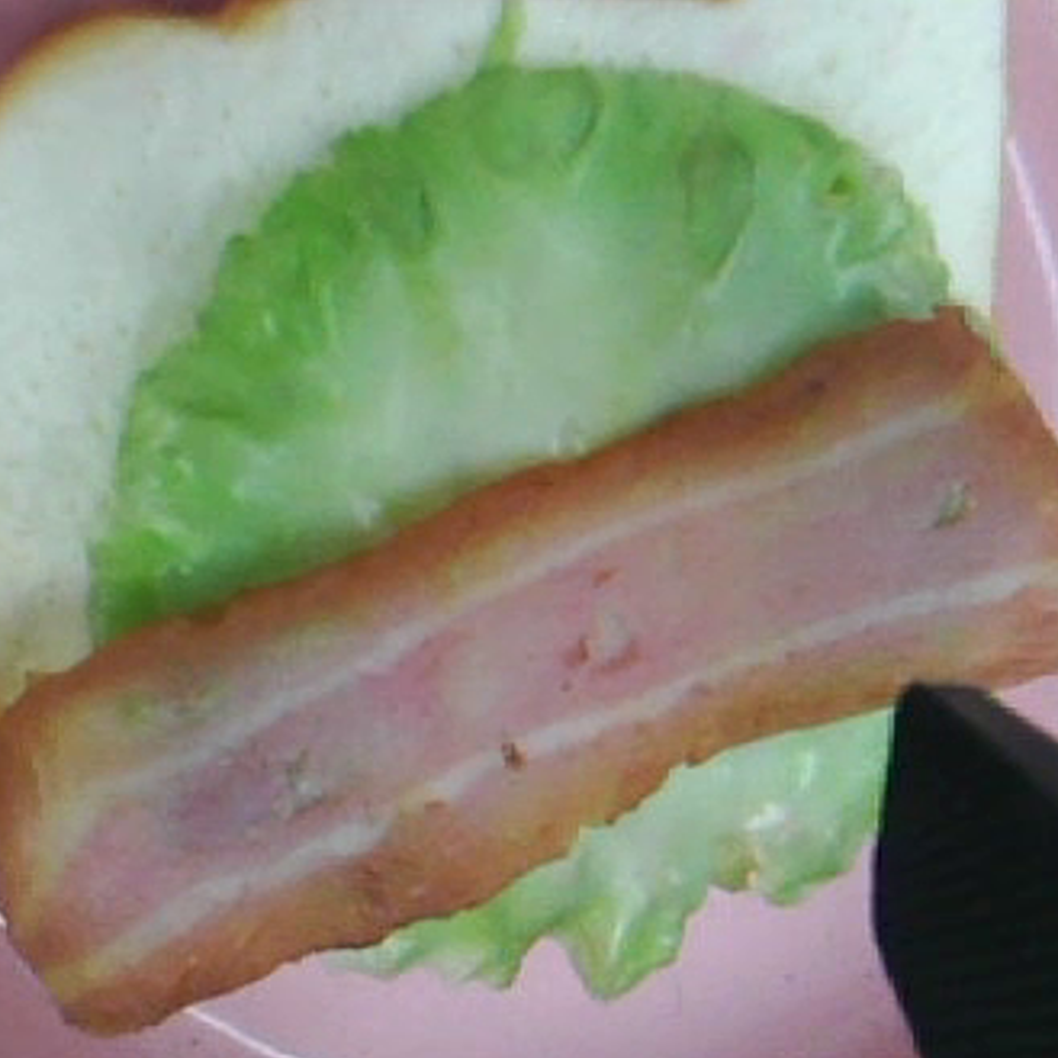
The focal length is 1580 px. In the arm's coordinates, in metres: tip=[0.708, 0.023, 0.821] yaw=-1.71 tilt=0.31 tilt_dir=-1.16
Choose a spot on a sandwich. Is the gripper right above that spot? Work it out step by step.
Sandwich: at (483, 429)
Spot straight below the gripper: (221, 579)
Error right in the picture ≈ 0.030 m
Error up in the picture ≈ 0.015 m
Picture right, in the arm's axes = (cos(yaw), sin(yaw)) = (cos(-1.71), sin(-1.71)) = (-0.139, -0.990)
Picture up, in the arm's axes = (-sin(yaw), cos(yaw)) = (0.990, -0.139)
Move = error right × picture right + error up × picture up = 0.030 × (-0.139, -0.990) + 0.015 × (0.990, -0.139) = (0.011, -0.032) m
Goal = tip + move = (0.708, 0.023) + (0.011, -0.032) = (0.719, -0.009) m
Distance to move = √(0.011² + (-0.032)²) = 0.034 m
Lined up (within 0.02 m)? 0.034 ≥ 0.02, so no
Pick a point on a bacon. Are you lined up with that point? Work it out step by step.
Bacon: at (291, 773)
Spot straight below the gripper: (221, 579)
Error right in the picture ≈ 0.006 m
Error up in the picture ≈ -0.021 m
Picture right, in the arm's axes = (cos(yaw), sin(yaw)) = (cos(-1.71), sin(-1.71)) = (-0.139, -0.990)
Picture up, in the arm's axes = (-sin(yaw), cos(yaw)) = (0.990, -0.139)
Move = error right × picture right + error up × picture up = 0.006 × (-0.139, -0.990) + (-0.021) × (0.990, -0.139) = (-0.022, -0.003) m
Goal = tip + move = (0.708, 0.023) + (-0.022, -0.003) = (0.686, 0.020) m
Distance to move = √((-0.022)² + (-0.003)²) = 0.022 m
Lined up (within 0.02 m)? 0.022 ≥ 0.02, so no
